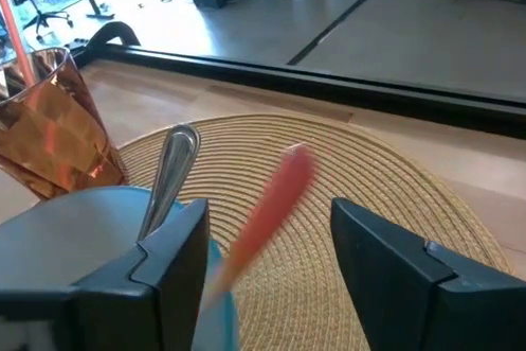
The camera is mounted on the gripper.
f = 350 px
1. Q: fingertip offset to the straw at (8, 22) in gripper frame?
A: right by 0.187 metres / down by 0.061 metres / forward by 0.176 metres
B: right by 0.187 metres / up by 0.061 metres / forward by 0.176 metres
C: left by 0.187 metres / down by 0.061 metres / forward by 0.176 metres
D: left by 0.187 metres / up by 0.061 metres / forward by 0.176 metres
D
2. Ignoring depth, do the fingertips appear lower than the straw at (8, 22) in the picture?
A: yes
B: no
A
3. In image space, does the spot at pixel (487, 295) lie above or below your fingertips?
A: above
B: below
B
